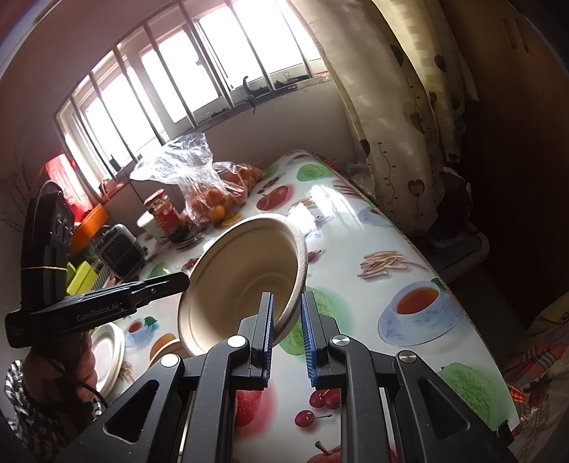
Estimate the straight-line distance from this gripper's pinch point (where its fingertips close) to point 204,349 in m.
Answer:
0.075

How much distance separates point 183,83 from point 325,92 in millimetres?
511

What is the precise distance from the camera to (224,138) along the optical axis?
64.4 centimetres

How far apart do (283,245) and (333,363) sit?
0.386 feet

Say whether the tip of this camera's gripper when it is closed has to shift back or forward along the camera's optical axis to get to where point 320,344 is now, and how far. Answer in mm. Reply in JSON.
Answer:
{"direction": "back", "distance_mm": 52}

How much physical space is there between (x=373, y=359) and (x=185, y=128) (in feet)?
2.845

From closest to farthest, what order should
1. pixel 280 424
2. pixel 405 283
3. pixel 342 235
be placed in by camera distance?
pixel 280 424 → pixel 405 283 → pixel 342 235

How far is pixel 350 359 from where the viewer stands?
67 millimetres

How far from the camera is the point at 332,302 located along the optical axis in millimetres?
237

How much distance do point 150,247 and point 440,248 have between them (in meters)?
0.912

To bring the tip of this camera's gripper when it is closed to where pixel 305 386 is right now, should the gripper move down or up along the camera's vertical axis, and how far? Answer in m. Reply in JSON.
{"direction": "down", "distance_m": 0.104}

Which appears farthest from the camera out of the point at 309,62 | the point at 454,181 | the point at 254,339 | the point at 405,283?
the point at 309,62

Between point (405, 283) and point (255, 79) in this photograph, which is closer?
point (405, 283)

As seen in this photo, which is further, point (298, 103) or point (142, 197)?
point (142, 197)

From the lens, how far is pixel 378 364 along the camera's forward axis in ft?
0.219

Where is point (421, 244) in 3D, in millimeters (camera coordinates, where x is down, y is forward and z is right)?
(10, 603, 440)

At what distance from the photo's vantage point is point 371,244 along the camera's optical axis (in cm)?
26.9

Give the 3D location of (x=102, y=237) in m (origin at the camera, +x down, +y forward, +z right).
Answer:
(-0.011, 0.440, -0.489)

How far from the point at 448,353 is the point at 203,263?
0.820 feet

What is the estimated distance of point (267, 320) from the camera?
98 mm

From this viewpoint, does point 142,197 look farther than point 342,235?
Yes

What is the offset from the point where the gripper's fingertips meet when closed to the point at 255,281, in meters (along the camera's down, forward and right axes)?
(0.002, 0.077, -0.029)

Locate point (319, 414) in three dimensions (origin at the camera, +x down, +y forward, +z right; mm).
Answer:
(156, 152, 32)

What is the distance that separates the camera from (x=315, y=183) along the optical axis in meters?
0.437

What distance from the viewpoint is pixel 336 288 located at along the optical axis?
248mm

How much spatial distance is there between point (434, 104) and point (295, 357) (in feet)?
2.753

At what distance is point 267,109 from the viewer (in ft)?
2.003
